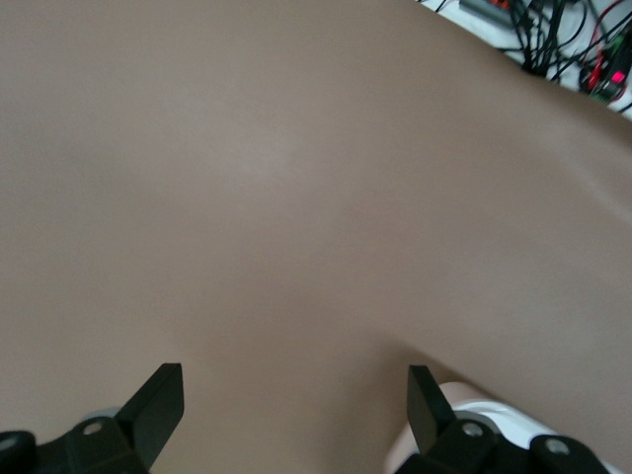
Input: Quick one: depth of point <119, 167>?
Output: Roughly 634 millimeters.
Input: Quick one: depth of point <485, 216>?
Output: Roughly 590 millimeters.
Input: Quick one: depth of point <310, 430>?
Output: Roughly 612 millimeters.
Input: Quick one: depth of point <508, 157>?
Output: Roughly 587 millimeters.
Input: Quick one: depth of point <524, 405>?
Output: Roughly 587 millimeters.
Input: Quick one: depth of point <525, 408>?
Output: Roughly 587 millimeters.
